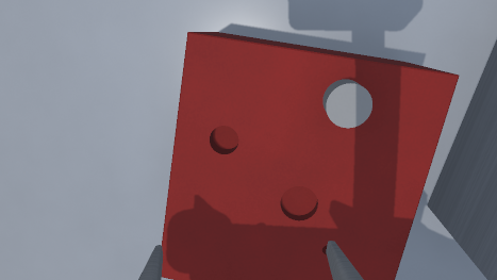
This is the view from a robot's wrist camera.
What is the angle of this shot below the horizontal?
76 degrees
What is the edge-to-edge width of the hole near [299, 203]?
1.5 centimetres
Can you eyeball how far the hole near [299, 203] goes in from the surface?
0.5 centimetres
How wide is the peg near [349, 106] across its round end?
1.5 centimetres
